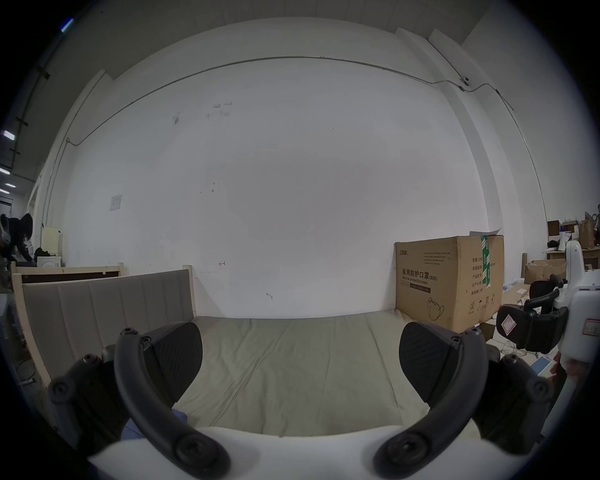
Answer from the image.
From the surface at (336, 344) to the surface at (282, 188) it is 101 cm.
Comparing the surface at (371, 342) and the surface at (423, 166), the smaller distance from the camera belongs to the surface at (371, 342).
The 3D distance between the surface at (423, 166) and the surface at (328, 170) comes to 91 cm.
Along the camera's viewing axis, the surface at (282, 188) is 120 cm out.
A straight line from the surface at (306, 317) to the surface at (259, 161) would be 117 cm long.
As for the surface at (336, 344) and the surface at (328, 170), the farther away is the surface at (328, 170).
The estimated depth of the surface at (259, 161) from the camera is 121 cm.
The range from the camera to the surface at (306, 317) is 114 cm.
